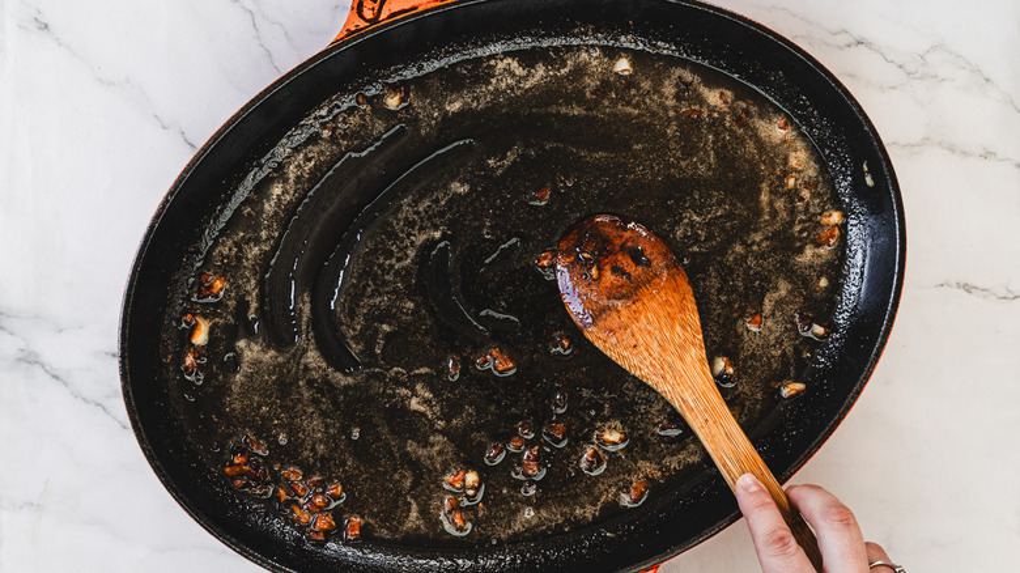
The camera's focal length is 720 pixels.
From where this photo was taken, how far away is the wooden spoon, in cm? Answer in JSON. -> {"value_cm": 34.7}
